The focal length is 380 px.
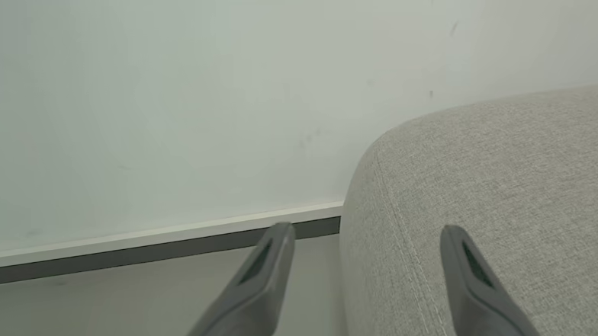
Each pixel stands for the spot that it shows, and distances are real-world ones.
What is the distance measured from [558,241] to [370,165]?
17.3 centimetres

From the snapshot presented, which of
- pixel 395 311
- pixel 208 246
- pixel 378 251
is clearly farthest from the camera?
pixel 208 246

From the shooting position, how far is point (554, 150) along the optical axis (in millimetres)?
218

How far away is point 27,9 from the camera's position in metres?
0.519

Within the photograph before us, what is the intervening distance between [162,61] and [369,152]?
341 mm

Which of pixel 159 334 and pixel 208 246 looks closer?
pixel 159 334

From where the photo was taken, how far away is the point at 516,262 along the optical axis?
167 millimetres

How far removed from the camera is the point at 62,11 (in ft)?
1.705

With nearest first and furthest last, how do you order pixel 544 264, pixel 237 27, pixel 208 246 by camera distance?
pixel 544 264
pixel 237 27
pixel 208 246

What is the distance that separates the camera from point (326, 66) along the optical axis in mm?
549

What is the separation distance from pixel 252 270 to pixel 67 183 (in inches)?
25.62

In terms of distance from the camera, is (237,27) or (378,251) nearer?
(378,251)

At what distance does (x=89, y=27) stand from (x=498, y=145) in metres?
0.509

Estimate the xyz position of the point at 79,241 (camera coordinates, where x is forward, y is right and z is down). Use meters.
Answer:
(0.698, -0.372, 0.130)

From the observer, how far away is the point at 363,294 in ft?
0.807

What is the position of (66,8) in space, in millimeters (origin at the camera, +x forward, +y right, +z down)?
(518, -275, -190)

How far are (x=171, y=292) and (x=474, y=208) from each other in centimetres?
58.0

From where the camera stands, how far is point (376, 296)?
0.734 feet

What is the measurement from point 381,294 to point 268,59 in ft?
1.336

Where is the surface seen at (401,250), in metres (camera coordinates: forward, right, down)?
(0.220, 0.062, 0.051)

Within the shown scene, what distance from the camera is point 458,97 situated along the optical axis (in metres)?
0.567

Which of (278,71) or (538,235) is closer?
(538,235)

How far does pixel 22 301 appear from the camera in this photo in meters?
0.693
